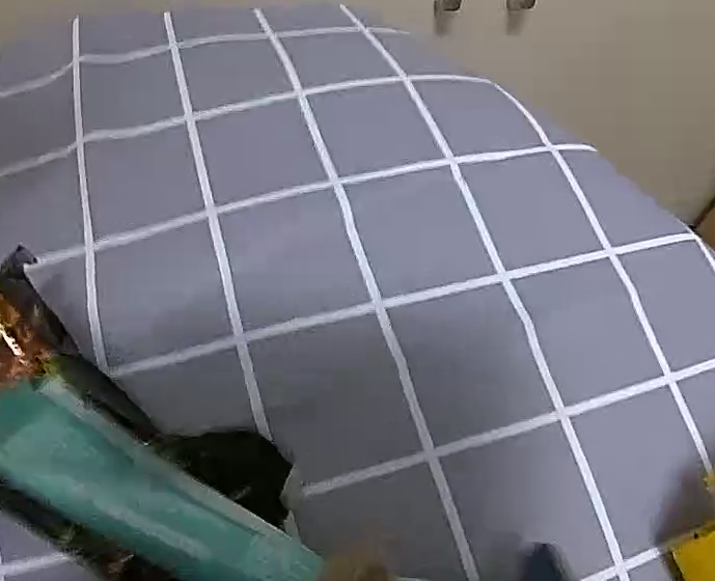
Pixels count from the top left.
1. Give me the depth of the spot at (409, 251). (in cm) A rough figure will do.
16 centimetres
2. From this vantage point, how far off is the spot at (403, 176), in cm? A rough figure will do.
17 centimetres
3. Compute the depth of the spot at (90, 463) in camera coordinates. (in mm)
90 millimetres
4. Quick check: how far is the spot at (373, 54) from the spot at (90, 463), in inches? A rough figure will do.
6 inches
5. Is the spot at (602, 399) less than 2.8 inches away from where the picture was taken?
no
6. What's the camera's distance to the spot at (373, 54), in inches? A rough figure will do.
8 inches
